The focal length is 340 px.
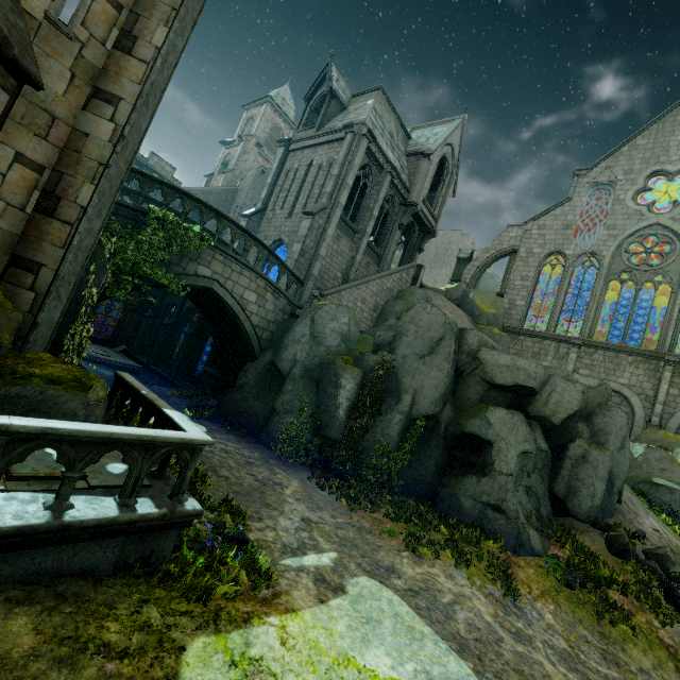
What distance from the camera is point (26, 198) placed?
637 centimetres

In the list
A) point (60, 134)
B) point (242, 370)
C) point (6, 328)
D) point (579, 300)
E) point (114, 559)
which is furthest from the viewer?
point (579, 300)

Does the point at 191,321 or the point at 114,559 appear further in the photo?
the point at 191,321

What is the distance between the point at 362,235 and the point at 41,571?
2203cm

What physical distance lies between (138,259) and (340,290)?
10.6m

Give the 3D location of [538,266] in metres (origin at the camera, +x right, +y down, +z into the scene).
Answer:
(16.08, -5.99, 27.59)

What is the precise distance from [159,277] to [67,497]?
8.61 metres

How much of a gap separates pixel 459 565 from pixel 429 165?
85.3 feet

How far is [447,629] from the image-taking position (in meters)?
6.47

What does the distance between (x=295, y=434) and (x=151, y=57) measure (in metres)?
11.9

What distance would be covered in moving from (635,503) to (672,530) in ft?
5.96

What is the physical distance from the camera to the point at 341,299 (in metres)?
19.4

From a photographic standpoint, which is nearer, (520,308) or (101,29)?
(101,29)

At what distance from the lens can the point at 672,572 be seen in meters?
10.6

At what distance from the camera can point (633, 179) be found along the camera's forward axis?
25562 millimetres

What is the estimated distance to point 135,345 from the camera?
23828mm

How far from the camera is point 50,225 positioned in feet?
21.3

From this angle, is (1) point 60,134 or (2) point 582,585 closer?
(1) point 60,134

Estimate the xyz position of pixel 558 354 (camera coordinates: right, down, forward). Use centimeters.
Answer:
(1593, 105, 2481)

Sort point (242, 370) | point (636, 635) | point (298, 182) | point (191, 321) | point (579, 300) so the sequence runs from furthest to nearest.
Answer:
point (579, 300)
point (298, 182)
point (191, 321)
point (242, 370)
point (636, 635)

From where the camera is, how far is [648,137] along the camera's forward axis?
84.6 feet

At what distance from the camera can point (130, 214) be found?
10477 millimetres

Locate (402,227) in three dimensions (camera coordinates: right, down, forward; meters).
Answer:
(4.74, -8.54, 25.91)
